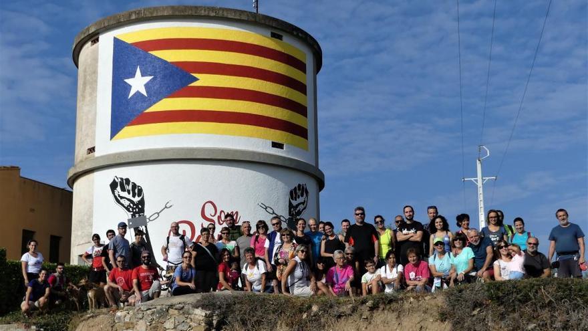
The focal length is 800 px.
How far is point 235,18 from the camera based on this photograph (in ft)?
80.9

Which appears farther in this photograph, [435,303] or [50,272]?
[50,272]

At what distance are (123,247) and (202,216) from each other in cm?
502

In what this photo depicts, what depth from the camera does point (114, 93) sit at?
961 inches

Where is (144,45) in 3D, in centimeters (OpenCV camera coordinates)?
(-454, -366, 2439)

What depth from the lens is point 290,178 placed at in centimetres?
2506

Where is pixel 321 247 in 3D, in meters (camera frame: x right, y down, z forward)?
(0.60, 1.78, 17.36)

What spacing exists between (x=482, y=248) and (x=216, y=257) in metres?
5.75

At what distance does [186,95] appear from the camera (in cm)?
2378

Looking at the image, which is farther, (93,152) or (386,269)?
(93,152)

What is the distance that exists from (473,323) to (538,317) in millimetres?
1129

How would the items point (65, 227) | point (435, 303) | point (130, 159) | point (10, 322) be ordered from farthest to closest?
point (65, 227), point (130, 159), point (10, 322), point (435, 303)

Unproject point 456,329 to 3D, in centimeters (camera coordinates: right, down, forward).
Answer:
(291, 293, 1436)

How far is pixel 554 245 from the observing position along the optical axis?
15.9 meters

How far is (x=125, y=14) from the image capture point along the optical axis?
24672 mm

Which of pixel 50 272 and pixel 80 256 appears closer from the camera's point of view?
pixel 50 272

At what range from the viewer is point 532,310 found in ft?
46.1

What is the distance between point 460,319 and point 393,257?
210cm

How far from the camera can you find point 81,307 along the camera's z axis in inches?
756

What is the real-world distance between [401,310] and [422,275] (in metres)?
0.93

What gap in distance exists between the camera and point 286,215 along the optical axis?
24.6 metres

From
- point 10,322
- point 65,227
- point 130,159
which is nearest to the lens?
point 10,322

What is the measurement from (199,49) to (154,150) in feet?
11.1
